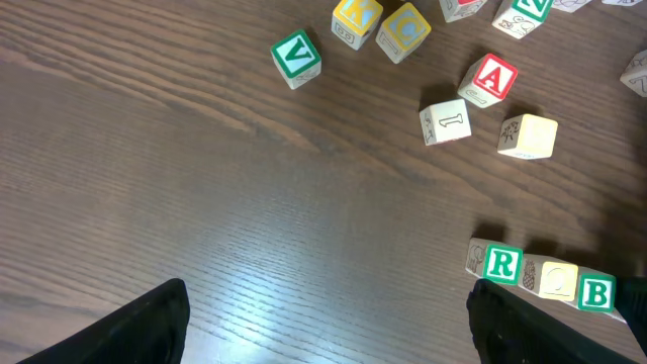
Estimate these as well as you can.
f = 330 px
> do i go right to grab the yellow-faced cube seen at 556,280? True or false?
true
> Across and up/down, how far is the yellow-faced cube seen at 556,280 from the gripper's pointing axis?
Move the gripper 7.4 in right and 4.5 in down.
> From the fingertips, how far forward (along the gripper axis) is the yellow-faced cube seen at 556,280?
Still 5.2 in.
